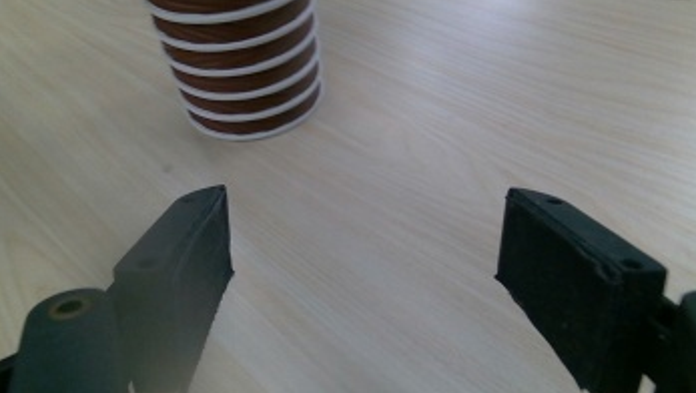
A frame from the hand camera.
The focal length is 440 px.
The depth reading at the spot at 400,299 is 0.180 metres.
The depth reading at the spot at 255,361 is 0.165 metres.
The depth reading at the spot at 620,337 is 0.073 metres.
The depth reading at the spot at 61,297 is 0.064 metres.
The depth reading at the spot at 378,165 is 0.229 metres.
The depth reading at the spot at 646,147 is 0.230 metres.
